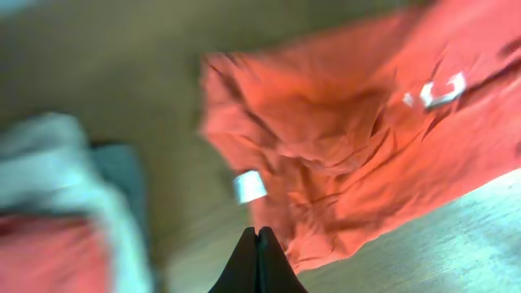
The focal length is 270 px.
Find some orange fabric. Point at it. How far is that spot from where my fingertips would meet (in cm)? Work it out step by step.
Where the fingertips would meet: pixel (259, 240), depth ≈ 9.5 cm
Orange fabric: pixel (364, 158), depth ≈ 28.6 cm
Ahead = object depth - fingertip depth = 28.6 - 9.5 = 19.1 cm
Right of the fingertips ≈ 11.1 cm
Down from the fingertips ≈ -2.1 cm
Straight-line distance = √(ahead² + right² + down²) = √(19.1² + 11.1² + (-2.1)²) = 22.2 cm
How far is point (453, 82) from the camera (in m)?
0.312
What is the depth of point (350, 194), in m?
0.313
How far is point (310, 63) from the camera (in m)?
0.317
